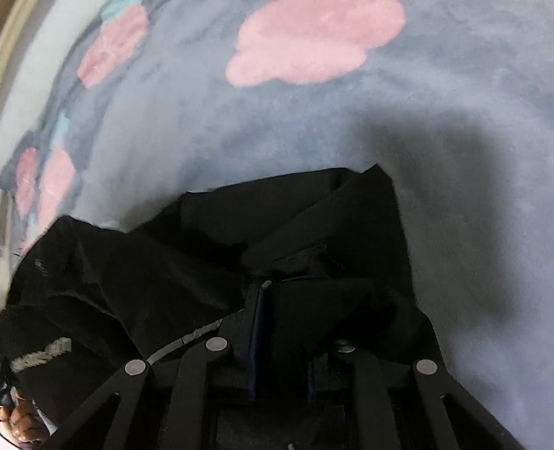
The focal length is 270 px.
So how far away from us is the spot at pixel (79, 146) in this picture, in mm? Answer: Estimated at 365 millimetres.
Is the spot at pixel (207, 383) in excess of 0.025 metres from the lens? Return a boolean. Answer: True
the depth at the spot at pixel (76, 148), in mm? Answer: Roughly 369 millimetres from the viewpoint.
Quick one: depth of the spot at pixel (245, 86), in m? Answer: The depth is 0.201 metres.
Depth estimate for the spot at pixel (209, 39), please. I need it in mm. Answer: Maybe 236 millimetres.
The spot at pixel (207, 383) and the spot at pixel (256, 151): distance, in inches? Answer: About 6.3 inches apart.
